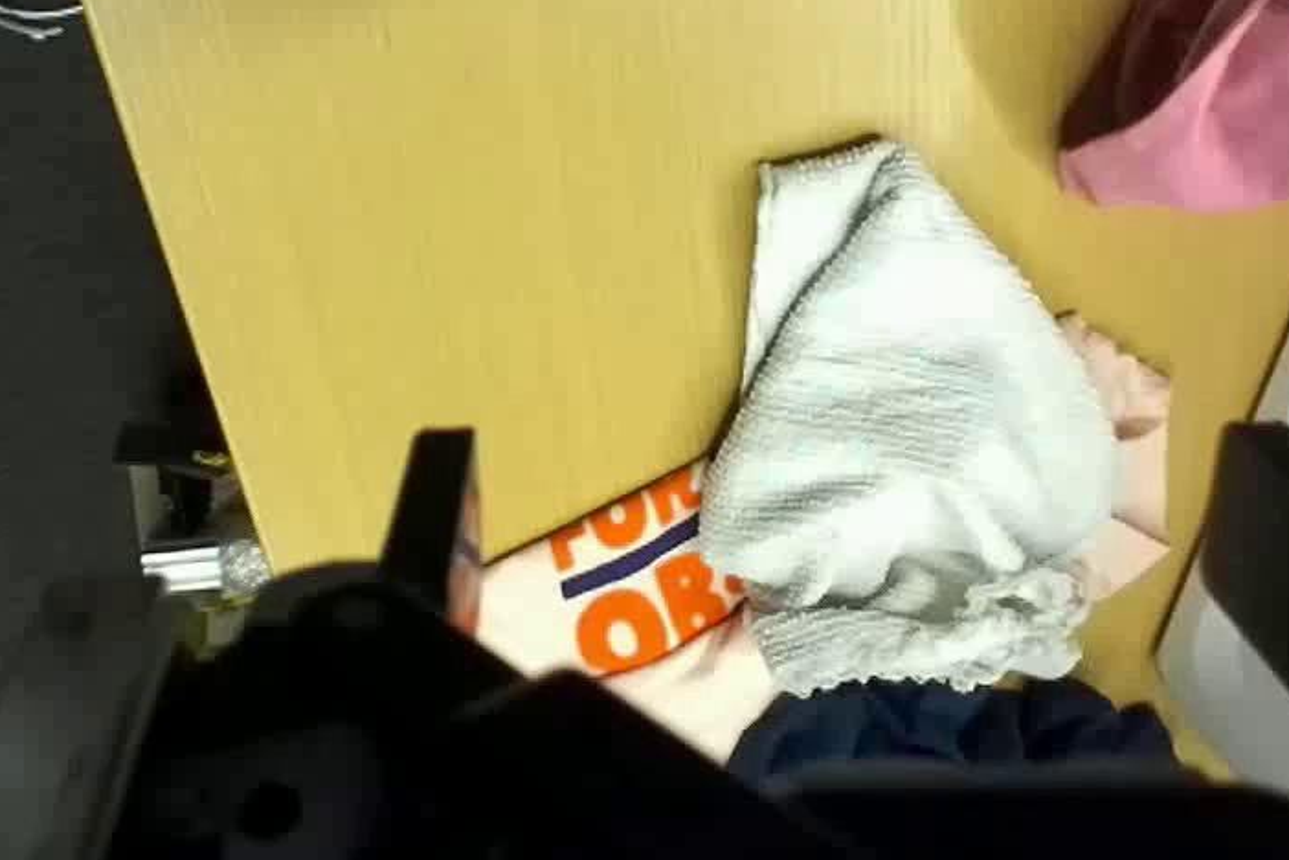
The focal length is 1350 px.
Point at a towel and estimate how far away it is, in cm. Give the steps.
Location: (909, 476)
Endpoints: (873, 677), (959, 208)
Apparent size = √((959 - 873)² + (677 - 208)²) = 477 px
Physical size ≈ 22.7 cm
Depth = focal length · physical size / apparent size = 1350 · 22.7 / 477 = 64.2 cm
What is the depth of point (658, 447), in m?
0.633
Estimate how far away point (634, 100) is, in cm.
55.2
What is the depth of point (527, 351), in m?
0.592
